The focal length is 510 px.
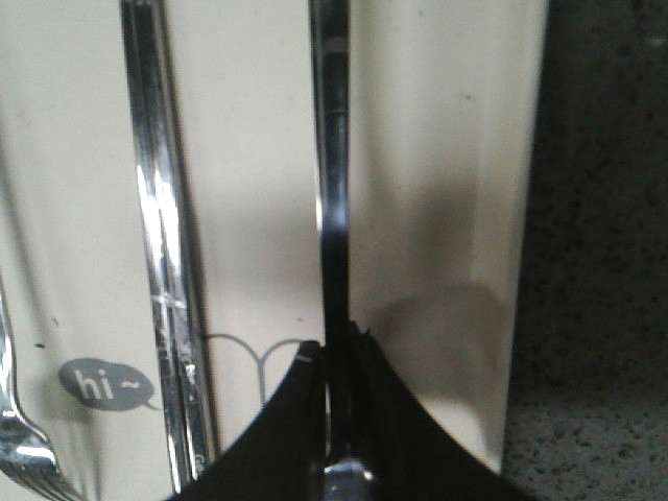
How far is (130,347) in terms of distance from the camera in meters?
0.148

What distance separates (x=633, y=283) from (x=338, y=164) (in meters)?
0.069

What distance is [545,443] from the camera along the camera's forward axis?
0.425 feet

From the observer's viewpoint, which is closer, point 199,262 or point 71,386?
point 199,262

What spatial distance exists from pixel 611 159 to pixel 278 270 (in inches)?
3.09

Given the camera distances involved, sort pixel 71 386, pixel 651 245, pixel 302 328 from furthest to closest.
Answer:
pixel 71 386 > pixel 302 328 > pixel 651 245

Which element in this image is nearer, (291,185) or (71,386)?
(291,185)

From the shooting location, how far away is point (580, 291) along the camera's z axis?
0.380 feet

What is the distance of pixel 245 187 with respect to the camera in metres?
0.125

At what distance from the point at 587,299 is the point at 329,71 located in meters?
0.076

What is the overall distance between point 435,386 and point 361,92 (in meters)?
0.074

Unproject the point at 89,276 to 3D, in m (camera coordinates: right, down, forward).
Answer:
(-0.067, 0.010, 0.144)

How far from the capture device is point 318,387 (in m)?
0.097

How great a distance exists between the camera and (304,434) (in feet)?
0.253

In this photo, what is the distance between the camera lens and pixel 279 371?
0.458ft

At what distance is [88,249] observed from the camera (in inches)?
5.56

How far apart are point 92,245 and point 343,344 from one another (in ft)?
0.251

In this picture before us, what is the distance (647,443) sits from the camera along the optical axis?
0.406ft

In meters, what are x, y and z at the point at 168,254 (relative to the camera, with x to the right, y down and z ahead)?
(-0.043, 0.004, 0.135)

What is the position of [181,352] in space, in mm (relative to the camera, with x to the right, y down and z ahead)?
(-42, 32, 145)

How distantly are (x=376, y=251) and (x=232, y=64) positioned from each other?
54 millimetres

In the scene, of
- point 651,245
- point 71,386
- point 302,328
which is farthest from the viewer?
point 71,386

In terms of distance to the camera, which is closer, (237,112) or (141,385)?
(237,112)
